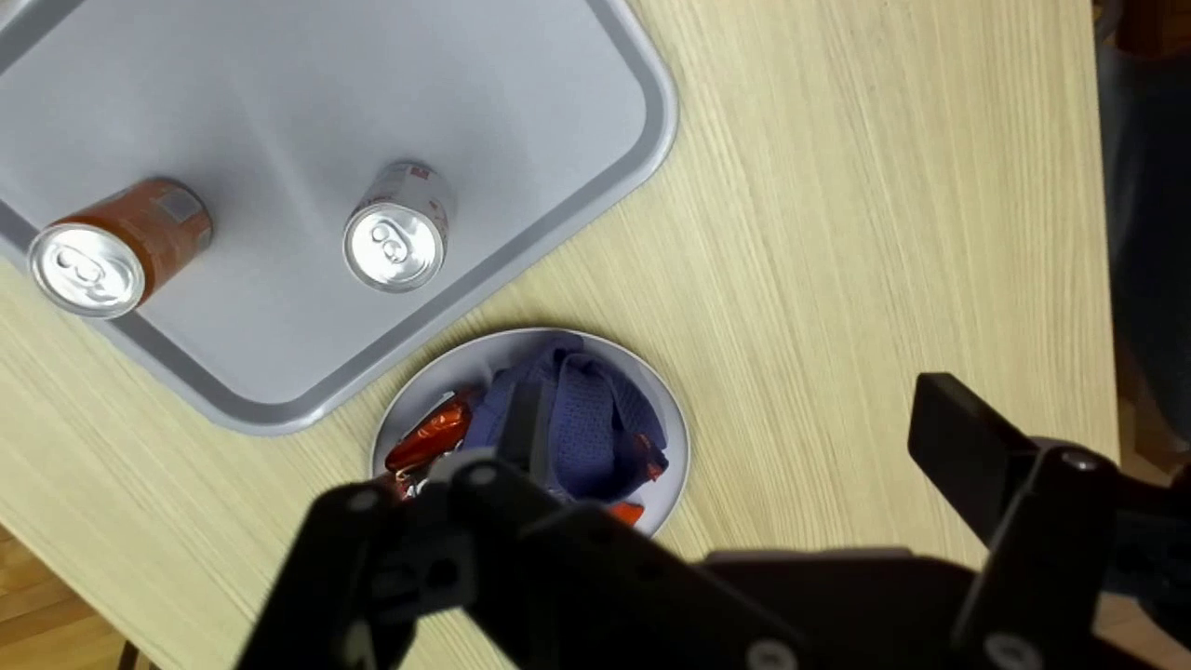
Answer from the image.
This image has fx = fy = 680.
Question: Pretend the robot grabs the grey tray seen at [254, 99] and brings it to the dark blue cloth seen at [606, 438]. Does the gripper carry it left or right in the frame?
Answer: Right

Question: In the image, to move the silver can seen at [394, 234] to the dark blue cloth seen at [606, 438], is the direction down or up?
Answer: Down

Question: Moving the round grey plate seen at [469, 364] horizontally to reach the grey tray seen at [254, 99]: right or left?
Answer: Left

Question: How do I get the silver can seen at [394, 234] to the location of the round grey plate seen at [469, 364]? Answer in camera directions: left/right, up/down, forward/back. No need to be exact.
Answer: 12 mm to the right, 80 mm down and 151 mm forward

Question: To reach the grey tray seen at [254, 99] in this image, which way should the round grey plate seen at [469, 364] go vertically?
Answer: Up

